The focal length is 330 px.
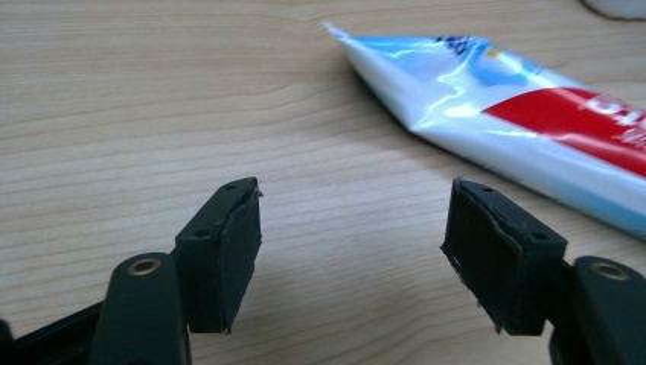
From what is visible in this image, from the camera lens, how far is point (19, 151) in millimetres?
134

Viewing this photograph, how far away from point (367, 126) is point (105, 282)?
0.393ft

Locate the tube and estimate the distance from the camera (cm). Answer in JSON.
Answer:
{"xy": [534, 130], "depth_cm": 12.6}

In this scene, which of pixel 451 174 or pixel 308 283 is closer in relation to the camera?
pixel 308 283

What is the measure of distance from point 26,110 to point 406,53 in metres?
0.164

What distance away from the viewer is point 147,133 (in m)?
0.142

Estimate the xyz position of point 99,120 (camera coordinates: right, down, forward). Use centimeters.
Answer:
(-9.8, -2.7, 14.3)

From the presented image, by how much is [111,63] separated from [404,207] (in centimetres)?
15.4

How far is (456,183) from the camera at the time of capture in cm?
9.4

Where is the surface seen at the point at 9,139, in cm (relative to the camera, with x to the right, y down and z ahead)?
(-13.0, -1.8, 13.6)

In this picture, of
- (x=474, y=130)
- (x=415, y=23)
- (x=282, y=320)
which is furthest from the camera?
(x=415, y=23)

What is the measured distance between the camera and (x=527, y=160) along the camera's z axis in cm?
12.8

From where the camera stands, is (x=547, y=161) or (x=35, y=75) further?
(x=35, y=75)

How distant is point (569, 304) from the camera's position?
0.063 metres

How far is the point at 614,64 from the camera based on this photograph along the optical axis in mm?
187

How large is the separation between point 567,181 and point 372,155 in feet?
0.247

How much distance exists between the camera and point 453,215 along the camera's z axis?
0.095 m

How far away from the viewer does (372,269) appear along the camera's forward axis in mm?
122
